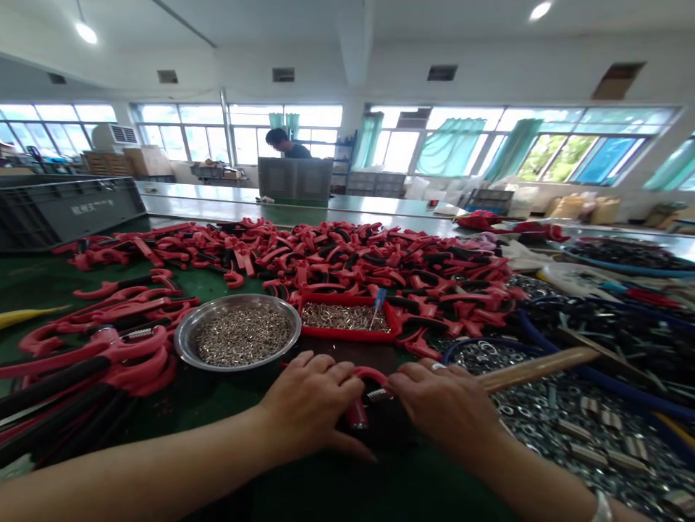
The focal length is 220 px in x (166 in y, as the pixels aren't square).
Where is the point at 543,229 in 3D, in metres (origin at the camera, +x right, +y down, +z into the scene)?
(0.864, -0.184, 1.180)

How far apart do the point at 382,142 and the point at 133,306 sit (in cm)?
639.4

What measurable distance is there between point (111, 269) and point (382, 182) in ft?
17.293

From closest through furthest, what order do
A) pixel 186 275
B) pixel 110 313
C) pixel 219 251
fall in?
pixel 110 313 → pixel 186 275 → pixel 219 251

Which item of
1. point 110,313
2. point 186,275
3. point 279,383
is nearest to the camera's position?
point 279,383

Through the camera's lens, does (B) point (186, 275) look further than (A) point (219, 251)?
No

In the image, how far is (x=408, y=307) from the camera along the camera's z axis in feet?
1.627

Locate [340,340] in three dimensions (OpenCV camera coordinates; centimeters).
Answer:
(-1.3, 17.3, 36.9)

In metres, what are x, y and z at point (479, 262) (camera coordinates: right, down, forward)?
(0.349, 0.005, 0.679)

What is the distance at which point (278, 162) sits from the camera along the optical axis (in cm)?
173.4

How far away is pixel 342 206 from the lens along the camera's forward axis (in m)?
5.687

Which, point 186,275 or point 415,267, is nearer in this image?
point 186,275

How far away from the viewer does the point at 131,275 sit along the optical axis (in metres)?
0.478

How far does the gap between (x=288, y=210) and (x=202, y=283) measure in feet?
3.711

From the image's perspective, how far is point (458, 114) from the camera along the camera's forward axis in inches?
192.50

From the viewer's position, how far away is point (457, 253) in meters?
0.697

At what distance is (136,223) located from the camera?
94.6 centimetres

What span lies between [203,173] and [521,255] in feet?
23.764

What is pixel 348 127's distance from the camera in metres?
4.754

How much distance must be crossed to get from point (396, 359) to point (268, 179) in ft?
6.230

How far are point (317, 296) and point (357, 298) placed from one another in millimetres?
83

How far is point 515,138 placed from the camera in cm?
493.6
